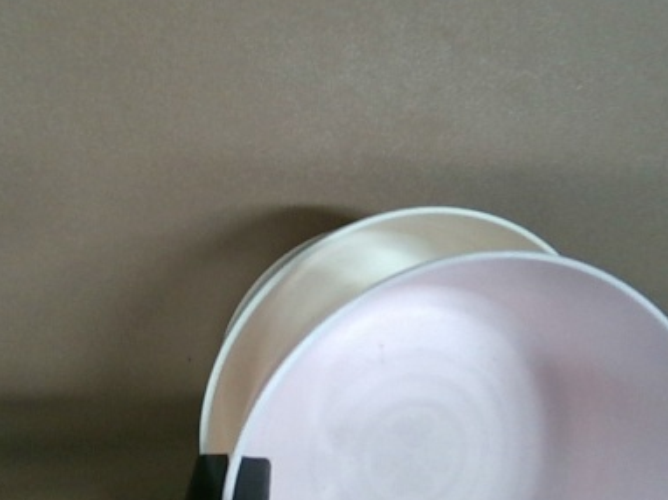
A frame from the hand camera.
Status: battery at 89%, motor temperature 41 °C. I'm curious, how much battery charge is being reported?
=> The battery is reported at 89%.
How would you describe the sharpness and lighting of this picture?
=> Slightly soft and grainy, dim lighting
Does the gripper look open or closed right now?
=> It looks closed on the rim, with a dark fingertip on either side of it.
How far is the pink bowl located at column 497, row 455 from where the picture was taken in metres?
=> 0.192 meters
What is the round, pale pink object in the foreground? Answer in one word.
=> Bowl
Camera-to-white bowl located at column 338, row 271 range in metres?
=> 0.194 meters
